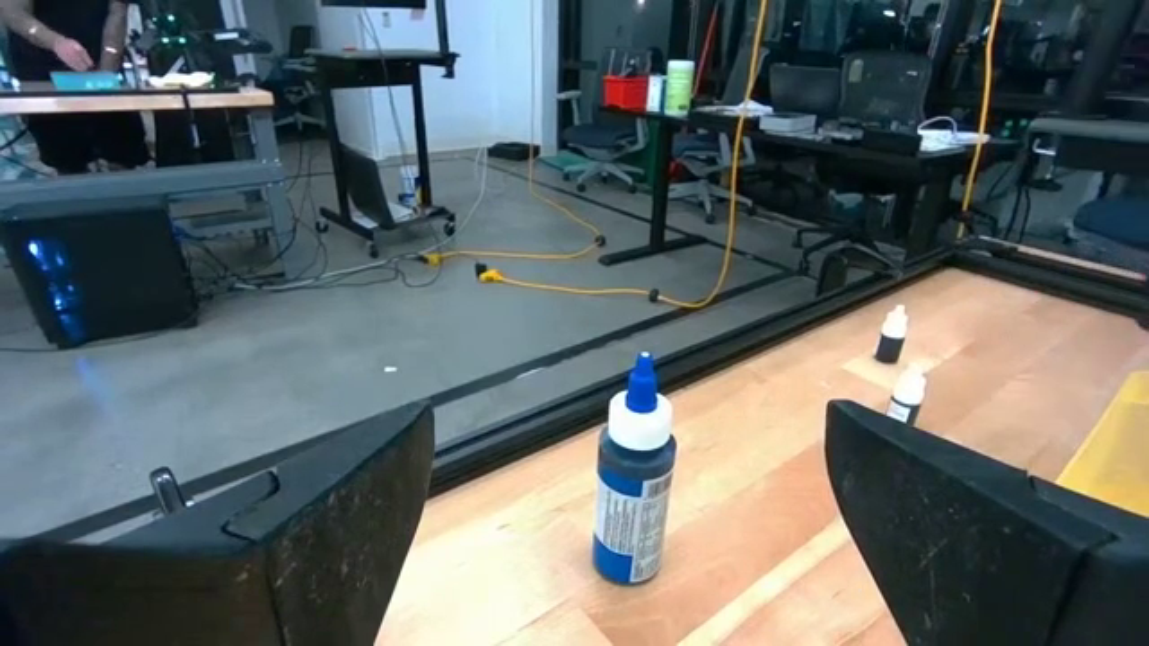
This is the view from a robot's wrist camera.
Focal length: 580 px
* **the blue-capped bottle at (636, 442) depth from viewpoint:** 24.4 cm
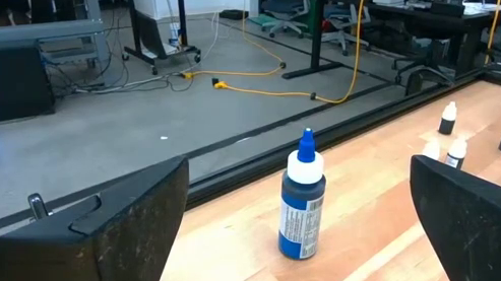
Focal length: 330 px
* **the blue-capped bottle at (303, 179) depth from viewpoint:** 24.4 cm
